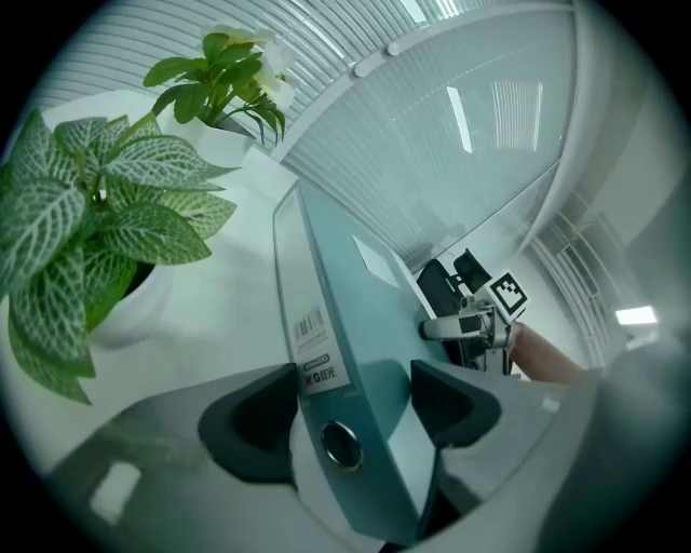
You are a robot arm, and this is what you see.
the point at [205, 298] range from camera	81 mm
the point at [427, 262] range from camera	1068 mm
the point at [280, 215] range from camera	165 mm
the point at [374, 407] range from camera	62 mm
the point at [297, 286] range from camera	123 mm
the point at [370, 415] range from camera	61 mm
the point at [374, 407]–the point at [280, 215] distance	187 mm
